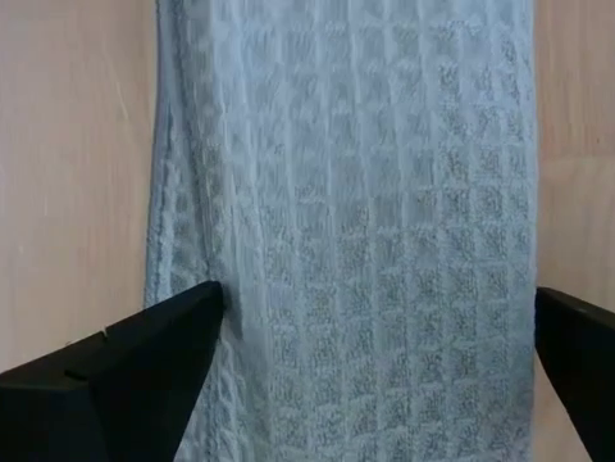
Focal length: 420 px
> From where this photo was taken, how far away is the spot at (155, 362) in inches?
Looks like 3.0 inches.
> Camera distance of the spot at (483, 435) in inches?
Depth: 3.8 inches.
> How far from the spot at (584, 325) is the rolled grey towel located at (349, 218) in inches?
I'd say 2.1 inches.
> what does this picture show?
a folded grey waffle-textured cloth lies on a light wooden surface, with a black gripper finger on either side of it.
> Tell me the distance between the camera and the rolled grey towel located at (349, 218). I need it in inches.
About 3.6 inches.
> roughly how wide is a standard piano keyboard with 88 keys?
about 1.2 metres
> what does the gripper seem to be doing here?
it looks like it's handling or about to grab a folded cloth.
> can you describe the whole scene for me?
a pale grey cloth with a grid-like waffle texture is folded on a light wood surface and runs from the top of the view to the bottom. two black gripper fingers come in from the lower left and right, on either side of the cloth. the wood shows along both sides and nothing else is around.
